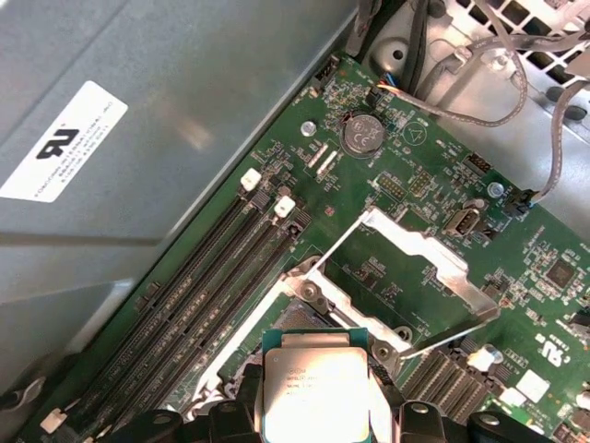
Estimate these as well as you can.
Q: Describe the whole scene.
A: A black gripper at the bottom of the view holds a processor with a shiny metal top above a green motherboard. The board has long dark memory slots, an open metal socket frame and a round coin battery. Grey metal panels surround it, and cables run across the upper right.
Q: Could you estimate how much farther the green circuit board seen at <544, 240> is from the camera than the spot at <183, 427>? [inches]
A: 3.2 inches.
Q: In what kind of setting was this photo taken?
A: It was taken inside an open metal computer case.
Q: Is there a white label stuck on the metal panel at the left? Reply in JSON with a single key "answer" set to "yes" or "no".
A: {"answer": "yes"}
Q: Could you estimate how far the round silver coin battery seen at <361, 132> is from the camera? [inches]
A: 7.2 inches.
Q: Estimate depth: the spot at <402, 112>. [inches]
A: 7.4 inches.
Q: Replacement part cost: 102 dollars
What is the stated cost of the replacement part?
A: The replacement part costs 102 dollars.
